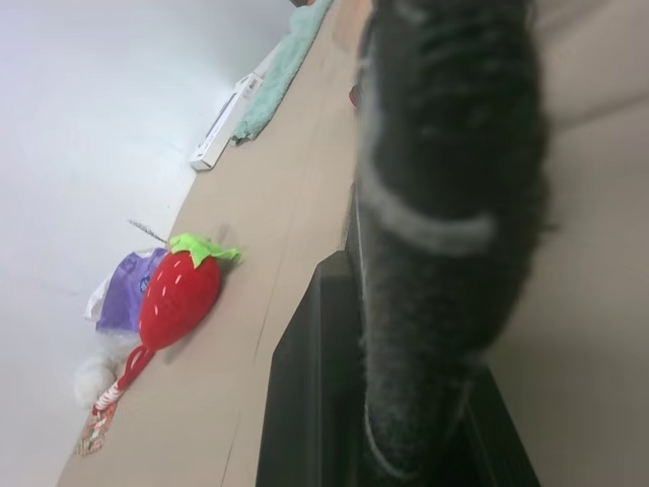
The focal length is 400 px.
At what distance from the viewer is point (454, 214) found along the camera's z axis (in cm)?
5.2

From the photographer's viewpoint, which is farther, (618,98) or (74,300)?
(74,300)

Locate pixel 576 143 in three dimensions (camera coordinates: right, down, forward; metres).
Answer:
(0.097, -0.039, 0.152)

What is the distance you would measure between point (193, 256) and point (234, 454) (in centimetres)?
17.2

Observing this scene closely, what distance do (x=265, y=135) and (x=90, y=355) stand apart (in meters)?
0.373

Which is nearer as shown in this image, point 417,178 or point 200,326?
point 417,178

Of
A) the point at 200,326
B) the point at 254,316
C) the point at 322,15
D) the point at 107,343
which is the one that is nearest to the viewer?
the point at 254,316

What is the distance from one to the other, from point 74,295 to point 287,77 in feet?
1.353

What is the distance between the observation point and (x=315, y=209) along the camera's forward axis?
0.304 meters

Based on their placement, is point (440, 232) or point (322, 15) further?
point (322, 15)

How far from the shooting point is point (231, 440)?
0.798 feet

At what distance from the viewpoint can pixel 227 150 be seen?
630 millimetres

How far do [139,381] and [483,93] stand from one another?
1.511 feet

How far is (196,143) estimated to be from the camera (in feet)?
2.439

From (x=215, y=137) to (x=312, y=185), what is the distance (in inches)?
15.24

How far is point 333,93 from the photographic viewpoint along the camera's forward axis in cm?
39.7

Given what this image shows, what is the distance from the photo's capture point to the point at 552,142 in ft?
0.528

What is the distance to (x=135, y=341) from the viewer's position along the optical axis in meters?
0.449

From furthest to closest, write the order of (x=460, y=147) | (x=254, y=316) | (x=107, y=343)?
(x=107, y=343)
(x=254, y=316)
(x=460, y=147)

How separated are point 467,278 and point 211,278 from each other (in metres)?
0.321

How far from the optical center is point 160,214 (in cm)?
66.0

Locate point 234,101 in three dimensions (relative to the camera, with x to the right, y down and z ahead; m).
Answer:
(-0.147, -0.238, 0.662)

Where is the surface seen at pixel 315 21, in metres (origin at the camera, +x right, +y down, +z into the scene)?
(-0.011, -0.319, 0.566)
